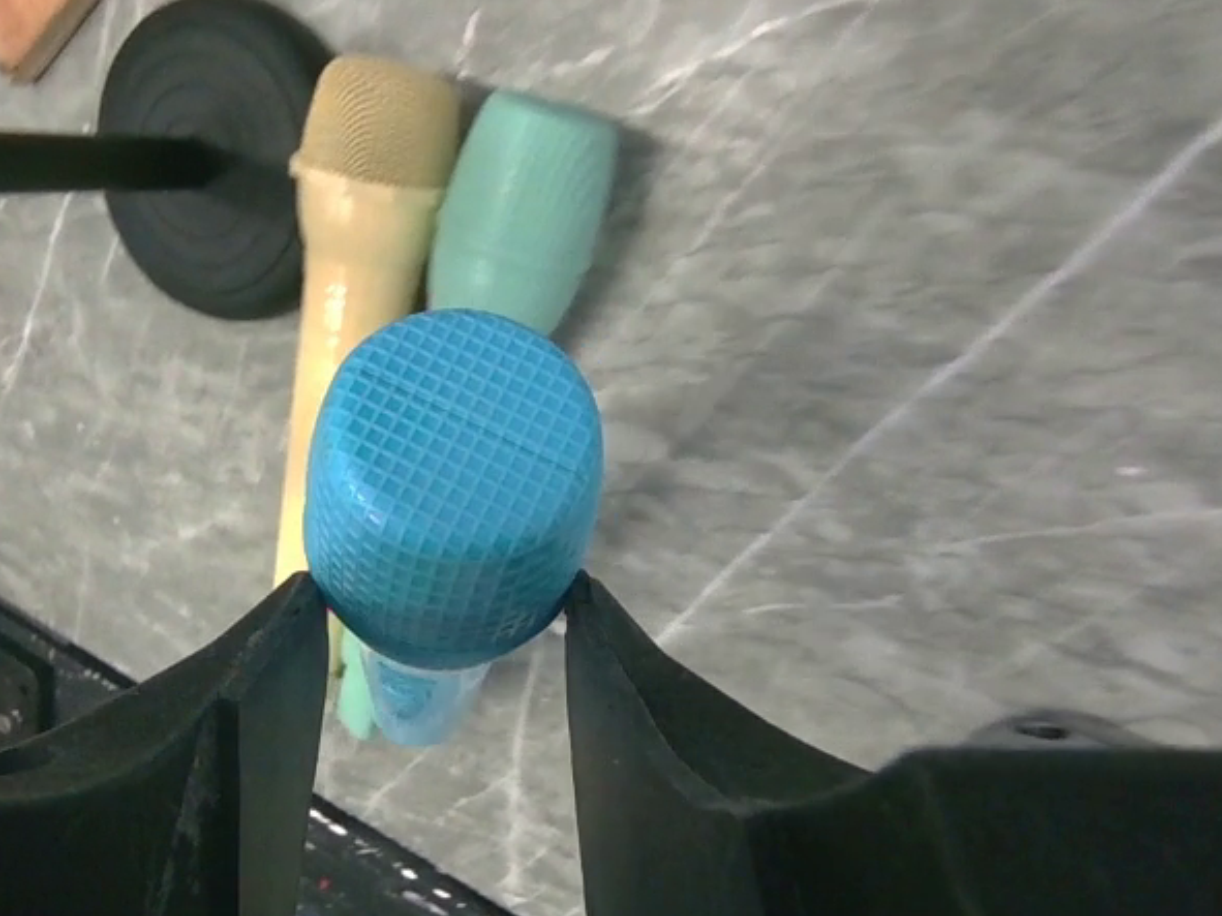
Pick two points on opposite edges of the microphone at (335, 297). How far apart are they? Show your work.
Actual size ≈ 13.8 cm
Edge pixels: (283, 487), (399, 64)
Size in the image = sqrt((399 - 283)^2 + (487 - 64)^2) = 439 px
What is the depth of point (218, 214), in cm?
30.6
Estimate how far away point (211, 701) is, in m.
0.089
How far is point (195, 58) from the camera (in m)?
0.294
